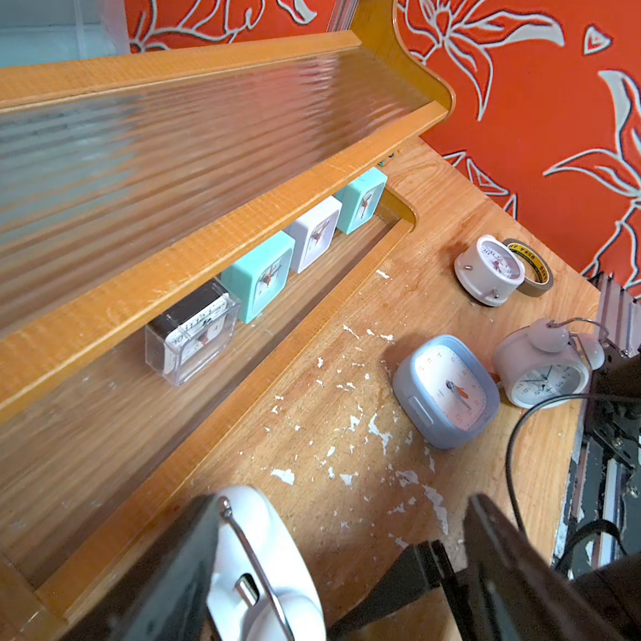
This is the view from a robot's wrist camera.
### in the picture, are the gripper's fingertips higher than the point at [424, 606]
Yes.

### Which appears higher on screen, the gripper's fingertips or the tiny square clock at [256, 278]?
The tiny square clock at [256, 278].

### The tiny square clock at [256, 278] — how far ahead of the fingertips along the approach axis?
19.9 cm.

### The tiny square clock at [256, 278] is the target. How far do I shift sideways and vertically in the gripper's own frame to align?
Left by 6.2 cm and down by 2.4 cm.

